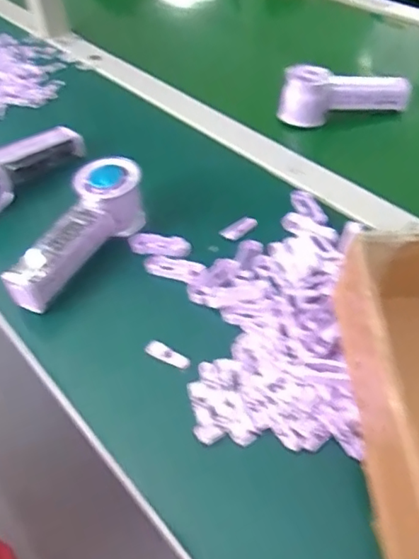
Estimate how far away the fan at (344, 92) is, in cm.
70.5
